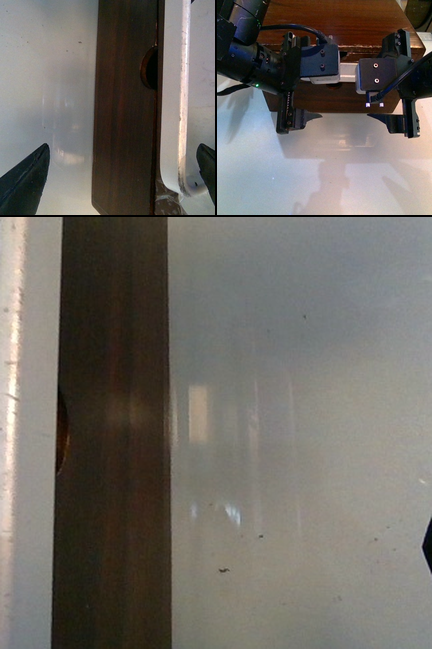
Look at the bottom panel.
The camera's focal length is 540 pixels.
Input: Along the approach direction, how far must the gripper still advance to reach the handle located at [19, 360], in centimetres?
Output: 1.4 cm
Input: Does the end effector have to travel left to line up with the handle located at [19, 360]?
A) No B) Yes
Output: B)
